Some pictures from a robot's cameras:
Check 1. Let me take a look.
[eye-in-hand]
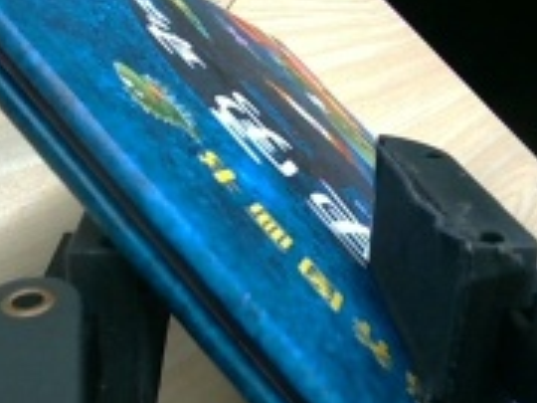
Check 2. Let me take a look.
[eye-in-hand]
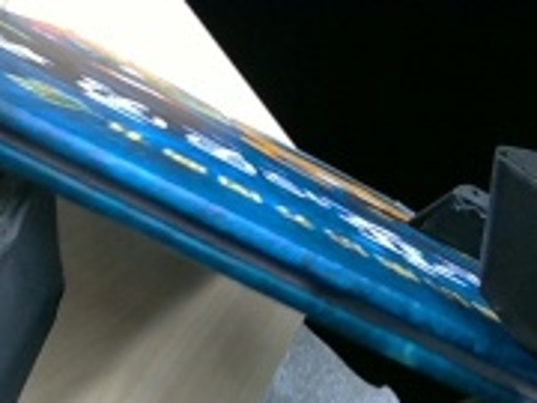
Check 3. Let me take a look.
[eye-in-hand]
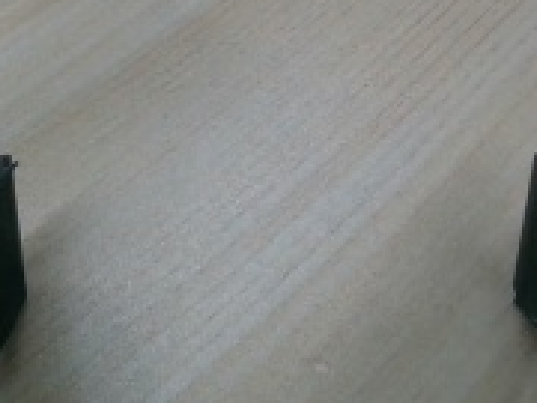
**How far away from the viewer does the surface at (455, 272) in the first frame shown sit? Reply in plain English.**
The distance from the camera to the surface at (455, 272) in the first frame shown is 3.1 inches.

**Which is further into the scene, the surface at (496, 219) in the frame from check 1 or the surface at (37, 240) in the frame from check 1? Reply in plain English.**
For the surface at (496, 219) in the frame from check 1 versus the surface at (37, 240) in the frame from check 1, the deeper object is the surface at (37, 240) in the frame from check 1.

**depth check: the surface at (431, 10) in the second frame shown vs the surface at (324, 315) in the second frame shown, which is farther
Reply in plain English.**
Out of the surface at (431, 10) in the second frame shown and the surface at (324, 315) in the second frame shown, the one further from the camera is the surface at (431, 10) in the second frame shown.

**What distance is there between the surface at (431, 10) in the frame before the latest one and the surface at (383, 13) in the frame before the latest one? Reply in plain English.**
Measured point to point, the surface at (431, 10) in the frame before the latest one and the surface at (383, 13) in the frame before the latest one are 2.9 inches apart.

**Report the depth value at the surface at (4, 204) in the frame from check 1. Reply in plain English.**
The surface at (4, 204) in the frame from check 1 is at a depth of 7.9 inches.

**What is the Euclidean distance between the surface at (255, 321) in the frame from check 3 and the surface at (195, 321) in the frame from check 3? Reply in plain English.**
A string stretched from the surface at (255, 321) in the frame from check 3 to the surface at (195, 321) in the frame from check 3 would measure 0.4 inches.

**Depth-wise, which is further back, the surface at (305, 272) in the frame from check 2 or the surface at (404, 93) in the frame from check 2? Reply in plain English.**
Measured from the camera, the farther of the surface at (305, 272) in the frame from check 2 and the surface at (404, 93) in the frame from check 2 is the surface at (404, 93) in the frame from check 2.

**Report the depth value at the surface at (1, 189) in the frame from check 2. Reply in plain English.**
The camera depth at the surface at (1, 189) in the frame from check 2 is 3.3 inches.

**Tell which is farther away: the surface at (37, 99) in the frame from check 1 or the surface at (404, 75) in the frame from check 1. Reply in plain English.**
From the camera's viewpoint, the farther of the surface at (37, 99) in the frame from check 1 and the surface at (404, 75) in the frame from check 1 is the surface at (404, 75) in the frame from check 1.

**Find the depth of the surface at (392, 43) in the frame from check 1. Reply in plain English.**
The distance between the camera and the surface at (392, 43) in the frame from check 1 comes out to 18.3 inches.

